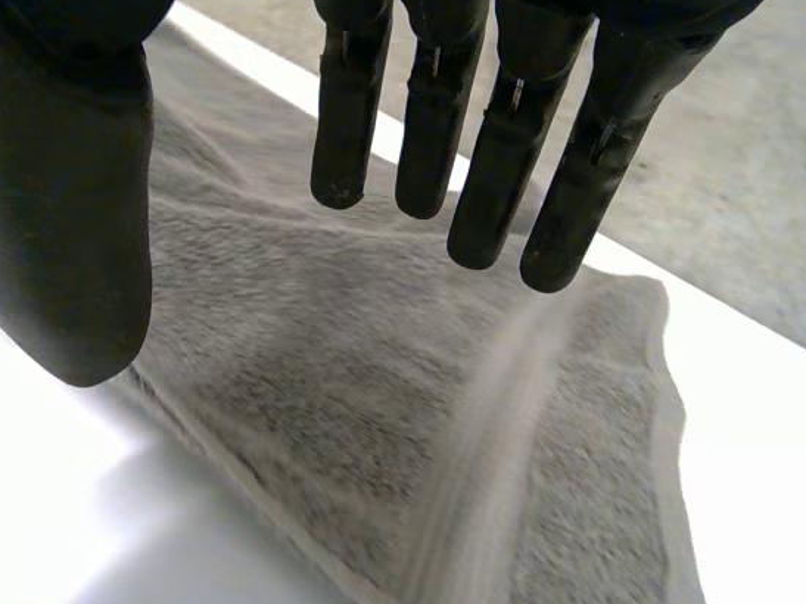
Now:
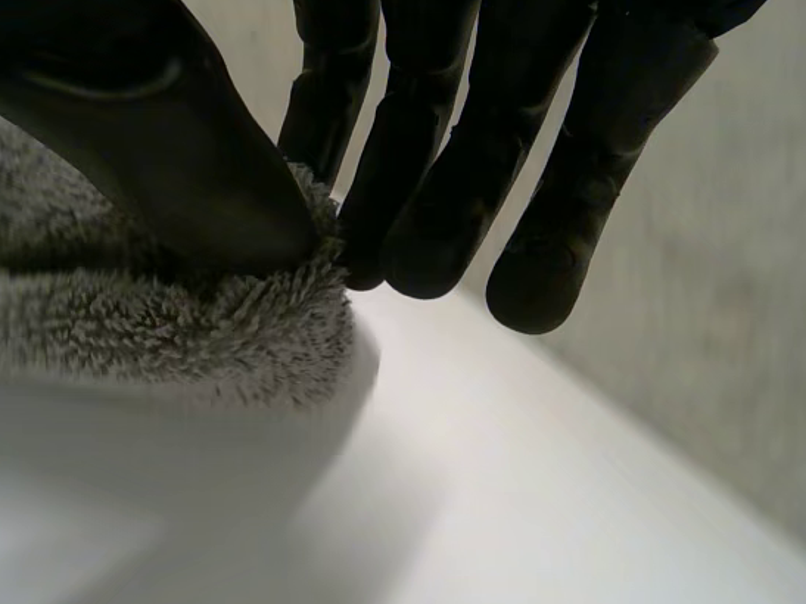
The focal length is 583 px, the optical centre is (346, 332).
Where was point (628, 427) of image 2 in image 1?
[773, 338]
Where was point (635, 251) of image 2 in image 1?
[771, 151]
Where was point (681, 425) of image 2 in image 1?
out of view
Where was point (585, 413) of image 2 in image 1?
[727, 328]
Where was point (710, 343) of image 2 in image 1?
out of view
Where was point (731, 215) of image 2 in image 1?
out of view
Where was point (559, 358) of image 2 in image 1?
[688, 275]
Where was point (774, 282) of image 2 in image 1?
out of view
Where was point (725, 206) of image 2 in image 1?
out of view
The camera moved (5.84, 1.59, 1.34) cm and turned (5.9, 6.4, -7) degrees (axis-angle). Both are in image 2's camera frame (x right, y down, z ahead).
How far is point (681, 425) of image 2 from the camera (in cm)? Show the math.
In image 1: out of view, so can't triangulate
Estimated depth ≈ 57.2 cm
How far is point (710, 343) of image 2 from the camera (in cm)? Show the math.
In image 1: out of view, so can't triangulate
Estimated depth ≈ 55.0 cm
